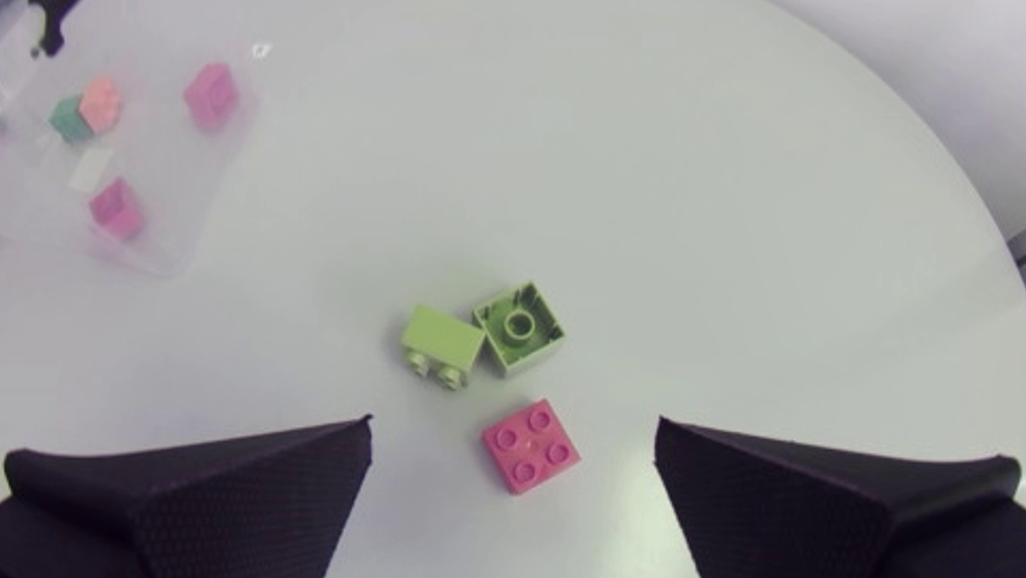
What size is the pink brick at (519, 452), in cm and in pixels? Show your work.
True size ≈ 3.3 cm
Endpoints: (496, 466), (563, 428)
Apparent size = √((563 − 496)² + (466 − 428)²) = 77 px
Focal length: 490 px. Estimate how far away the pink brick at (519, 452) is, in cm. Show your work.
Distance from the camera = focal length × true size / apparent size = 490 × 3.3 / 77 = 21.0 cm
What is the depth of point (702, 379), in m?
0.239
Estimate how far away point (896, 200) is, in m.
0.310
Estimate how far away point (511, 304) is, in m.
0.229
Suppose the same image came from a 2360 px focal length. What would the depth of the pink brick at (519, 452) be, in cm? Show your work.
Distance from the camera = focal length × true size / apparent size = 2360 × 3.3 / 77 = 101.1 cm
